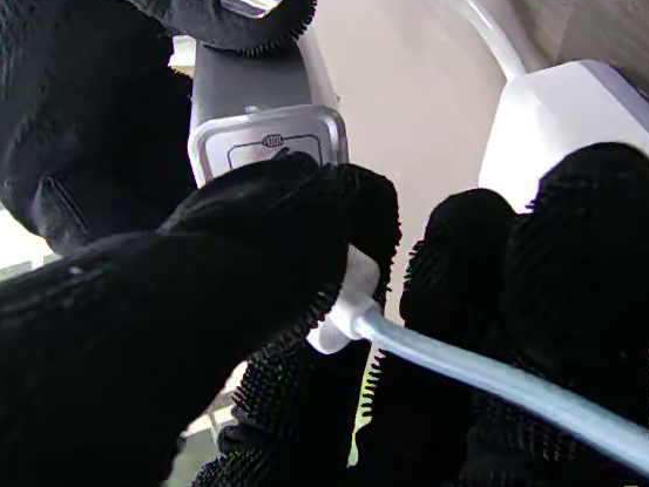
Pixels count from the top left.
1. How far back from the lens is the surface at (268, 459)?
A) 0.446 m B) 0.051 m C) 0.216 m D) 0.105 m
D
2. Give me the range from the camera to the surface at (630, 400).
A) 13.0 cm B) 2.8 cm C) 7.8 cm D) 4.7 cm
C
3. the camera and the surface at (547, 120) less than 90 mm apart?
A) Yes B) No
B
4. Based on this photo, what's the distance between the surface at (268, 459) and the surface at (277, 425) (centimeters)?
0.6 cm
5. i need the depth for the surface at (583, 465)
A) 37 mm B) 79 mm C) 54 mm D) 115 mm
B
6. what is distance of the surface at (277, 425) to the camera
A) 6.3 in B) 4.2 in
B
